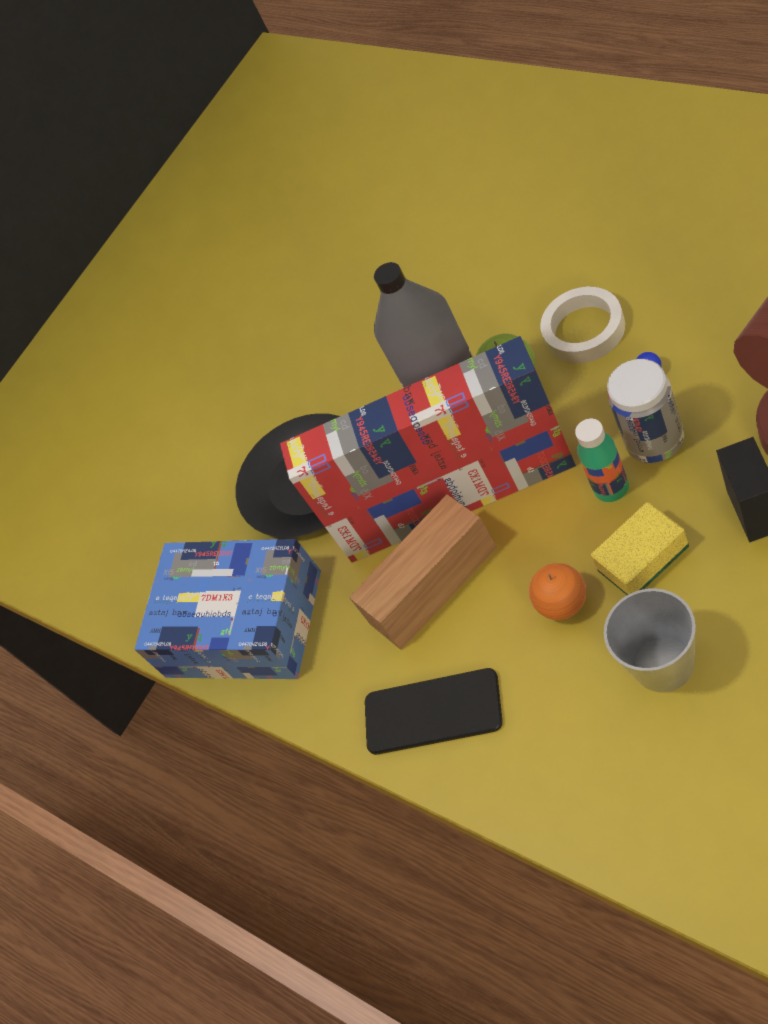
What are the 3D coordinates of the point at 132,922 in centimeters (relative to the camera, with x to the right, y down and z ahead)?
(-42.7, 69.7, 227.4)

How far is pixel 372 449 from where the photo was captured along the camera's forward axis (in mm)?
1465

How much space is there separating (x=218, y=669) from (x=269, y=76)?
1.088 metres

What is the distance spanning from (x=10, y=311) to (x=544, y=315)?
0.823 metres

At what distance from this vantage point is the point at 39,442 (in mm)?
1922

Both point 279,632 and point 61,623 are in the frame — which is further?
point 61,623

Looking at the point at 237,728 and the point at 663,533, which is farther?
the point at 237,728

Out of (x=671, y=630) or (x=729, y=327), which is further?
(x=729, y=327)

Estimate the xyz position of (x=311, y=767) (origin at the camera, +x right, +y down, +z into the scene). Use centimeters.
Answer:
(-12.5, 44.1, 231.1)

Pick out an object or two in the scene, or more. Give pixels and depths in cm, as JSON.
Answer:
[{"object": "box", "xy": [429, 450], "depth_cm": 149.0}, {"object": "phone", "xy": [433, 711], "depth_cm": 146.6}]

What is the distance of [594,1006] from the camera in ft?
6.377

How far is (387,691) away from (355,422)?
303 mm

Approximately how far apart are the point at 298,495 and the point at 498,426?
0.325m

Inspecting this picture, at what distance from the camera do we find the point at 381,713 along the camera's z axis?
58.57 inches

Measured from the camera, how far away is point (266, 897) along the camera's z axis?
7.259ft

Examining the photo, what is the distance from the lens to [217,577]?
1.576m

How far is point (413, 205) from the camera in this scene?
1910mm

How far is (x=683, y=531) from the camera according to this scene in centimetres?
144.5
